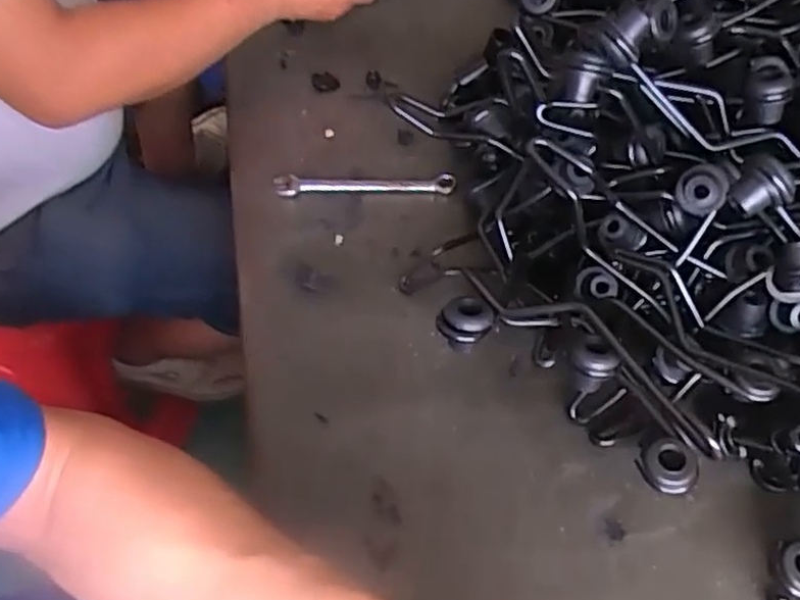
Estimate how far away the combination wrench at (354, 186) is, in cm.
64.5
